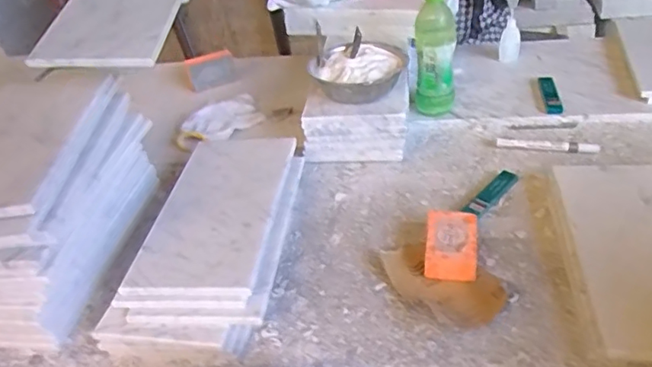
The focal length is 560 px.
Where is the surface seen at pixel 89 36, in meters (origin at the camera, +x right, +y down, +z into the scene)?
(-0.304, -0.189, 0.727)

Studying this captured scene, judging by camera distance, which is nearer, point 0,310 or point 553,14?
point 0,310

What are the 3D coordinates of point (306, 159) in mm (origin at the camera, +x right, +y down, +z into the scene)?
(-30, -37, 869)

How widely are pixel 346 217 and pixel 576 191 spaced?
0.30 metres

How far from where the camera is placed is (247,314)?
0.61 metres

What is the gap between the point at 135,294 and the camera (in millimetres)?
624

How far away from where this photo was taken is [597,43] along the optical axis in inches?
44.02

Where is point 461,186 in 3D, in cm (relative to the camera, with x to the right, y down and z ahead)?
(19.4, 0.4, 80.6)

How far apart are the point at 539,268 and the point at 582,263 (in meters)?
0.05

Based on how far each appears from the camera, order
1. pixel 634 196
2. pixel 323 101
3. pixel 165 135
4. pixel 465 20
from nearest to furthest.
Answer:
pixel 634 196 < pixel 323 101 < pixel 165 135 < pixel 465 20

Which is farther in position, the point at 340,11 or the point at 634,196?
the point at 340,11

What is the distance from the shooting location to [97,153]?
2.298ft

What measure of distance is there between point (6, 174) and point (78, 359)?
23.2 centimetres

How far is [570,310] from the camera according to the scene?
60.2 centimetres

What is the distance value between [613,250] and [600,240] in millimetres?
23

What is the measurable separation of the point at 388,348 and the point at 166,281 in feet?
0.84

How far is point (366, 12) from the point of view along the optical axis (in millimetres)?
1045

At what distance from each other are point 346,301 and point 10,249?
1.175 feet

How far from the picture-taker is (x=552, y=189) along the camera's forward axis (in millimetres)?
745

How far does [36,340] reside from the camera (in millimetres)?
625

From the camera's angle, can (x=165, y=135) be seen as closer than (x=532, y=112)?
No

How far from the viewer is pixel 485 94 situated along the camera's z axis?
988 millimetres

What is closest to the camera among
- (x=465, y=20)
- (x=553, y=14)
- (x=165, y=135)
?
(x=165, y=135)
